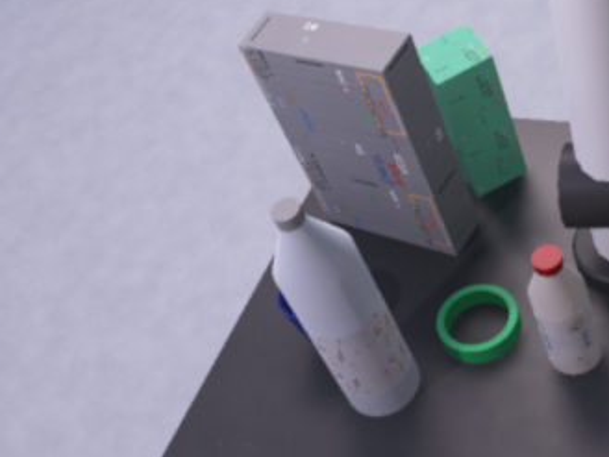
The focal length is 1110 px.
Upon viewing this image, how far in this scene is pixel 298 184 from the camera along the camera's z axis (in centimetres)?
250.5

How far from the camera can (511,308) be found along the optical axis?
125.0 centimetres

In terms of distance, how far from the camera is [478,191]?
1.403 meters

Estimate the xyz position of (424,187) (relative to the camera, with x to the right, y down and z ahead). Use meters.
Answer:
(0.138, -0.046, 1.277)

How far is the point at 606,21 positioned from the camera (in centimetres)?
103.8

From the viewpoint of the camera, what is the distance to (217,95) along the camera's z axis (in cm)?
282.3

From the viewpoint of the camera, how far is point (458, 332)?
1.286 metres

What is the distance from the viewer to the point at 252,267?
2388mm

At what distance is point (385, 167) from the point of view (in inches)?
50.84

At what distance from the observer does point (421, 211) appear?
4.347 ft

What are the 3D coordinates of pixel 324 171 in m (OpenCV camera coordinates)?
(0.025, -0.070, 1.381)
